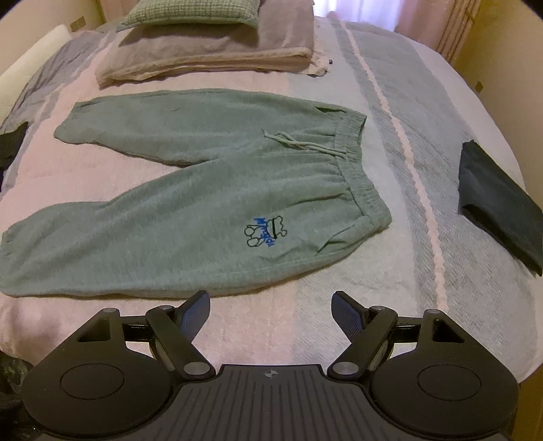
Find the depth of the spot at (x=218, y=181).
43.9cm
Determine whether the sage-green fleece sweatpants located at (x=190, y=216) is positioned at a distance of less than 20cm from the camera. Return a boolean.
false
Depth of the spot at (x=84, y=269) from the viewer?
35.9cm
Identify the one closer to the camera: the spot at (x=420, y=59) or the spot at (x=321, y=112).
the spot at (x=321, y=112)
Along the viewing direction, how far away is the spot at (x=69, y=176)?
47.2cm
